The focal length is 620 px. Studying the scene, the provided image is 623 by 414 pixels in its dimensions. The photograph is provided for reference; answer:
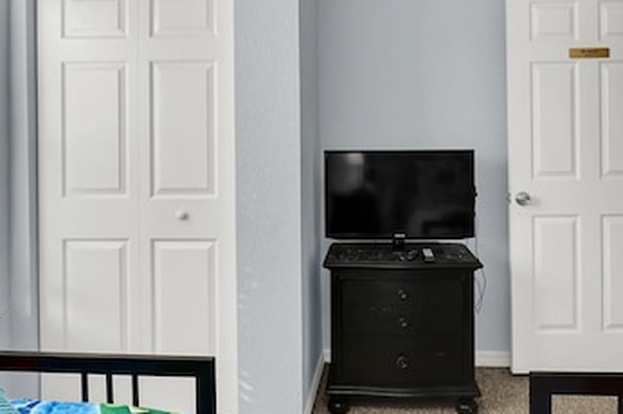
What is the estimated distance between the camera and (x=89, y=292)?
9.55 ft

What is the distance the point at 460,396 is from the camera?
3.05m

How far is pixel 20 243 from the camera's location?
284 centimetres

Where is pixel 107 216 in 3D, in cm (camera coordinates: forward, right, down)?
(287, -95, 4)

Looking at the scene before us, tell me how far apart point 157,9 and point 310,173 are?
42.8 inches

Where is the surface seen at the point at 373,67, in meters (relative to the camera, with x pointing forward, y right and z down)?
(3.55, 0.36, -0.81)

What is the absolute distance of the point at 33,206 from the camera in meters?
2.85

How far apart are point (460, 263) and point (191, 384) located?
138cm

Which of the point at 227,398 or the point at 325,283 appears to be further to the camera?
the point at 325,283

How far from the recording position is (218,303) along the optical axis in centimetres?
290

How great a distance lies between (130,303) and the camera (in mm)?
2903

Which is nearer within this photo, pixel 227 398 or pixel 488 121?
pixel 227 398

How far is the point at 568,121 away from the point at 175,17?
6.94ft

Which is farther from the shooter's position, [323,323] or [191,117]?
[323,323]

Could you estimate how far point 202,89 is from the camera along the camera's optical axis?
278 cm

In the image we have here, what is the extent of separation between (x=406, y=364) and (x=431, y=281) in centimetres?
41

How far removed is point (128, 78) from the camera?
2.78 metres

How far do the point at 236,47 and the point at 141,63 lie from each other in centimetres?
47

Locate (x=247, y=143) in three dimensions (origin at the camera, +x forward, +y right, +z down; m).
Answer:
(2.71, -0.28, -0.28)

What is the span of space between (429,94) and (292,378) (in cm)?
176

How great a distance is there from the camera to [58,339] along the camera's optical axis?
2.94 metres
